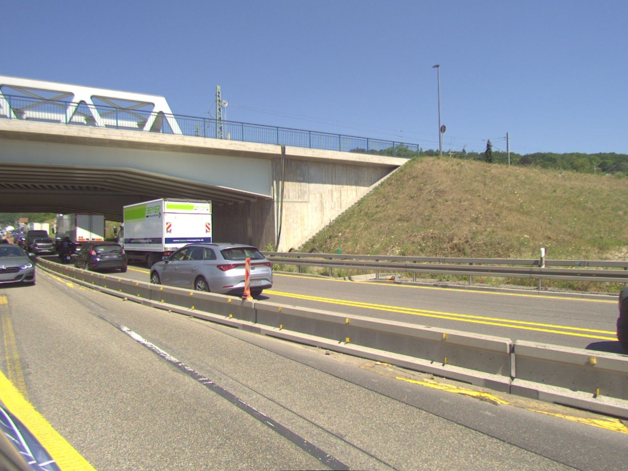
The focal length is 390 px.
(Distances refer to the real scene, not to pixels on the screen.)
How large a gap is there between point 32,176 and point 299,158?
17.4 metres

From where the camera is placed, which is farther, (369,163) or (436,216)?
(369,163)

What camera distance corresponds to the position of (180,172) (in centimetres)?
2582

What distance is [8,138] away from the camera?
21.5 metres

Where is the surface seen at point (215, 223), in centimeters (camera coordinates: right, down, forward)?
(-509, -62, 2040)

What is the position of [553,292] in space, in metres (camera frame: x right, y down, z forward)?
(6.34, 1.47, 10.17)

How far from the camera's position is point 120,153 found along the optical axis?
79.8 feet

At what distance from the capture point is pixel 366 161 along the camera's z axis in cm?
3004

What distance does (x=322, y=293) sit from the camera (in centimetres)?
1159

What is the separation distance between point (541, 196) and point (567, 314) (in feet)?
74.9

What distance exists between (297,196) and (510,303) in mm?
20802

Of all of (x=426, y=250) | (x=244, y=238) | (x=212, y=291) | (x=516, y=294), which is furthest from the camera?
(x=244, y=238)

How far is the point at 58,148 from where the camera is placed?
22978 millimetres

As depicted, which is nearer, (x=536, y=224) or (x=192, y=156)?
(x=536, y=224)

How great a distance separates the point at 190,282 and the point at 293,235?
18.5 meters

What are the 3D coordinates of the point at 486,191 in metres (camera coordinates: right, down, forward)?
(11.02, -2.73, 24.67)

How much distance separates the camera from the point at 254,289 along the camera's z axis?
29.4 ft

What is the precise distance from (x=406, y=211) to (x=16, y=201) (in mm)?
47316

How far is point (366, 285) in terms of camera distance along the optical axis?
44.9 feet

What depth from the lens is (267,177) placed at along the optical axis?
28269mm

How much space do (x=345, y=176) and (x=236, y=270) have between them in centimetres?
2250

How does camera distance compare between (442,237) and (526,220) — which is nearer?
(442,237)

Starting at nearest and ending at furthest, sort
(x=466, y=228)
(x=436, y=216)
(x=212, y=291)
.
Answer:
(x=212, y=291)
(x=466, y=228)
(x=436, y=216)
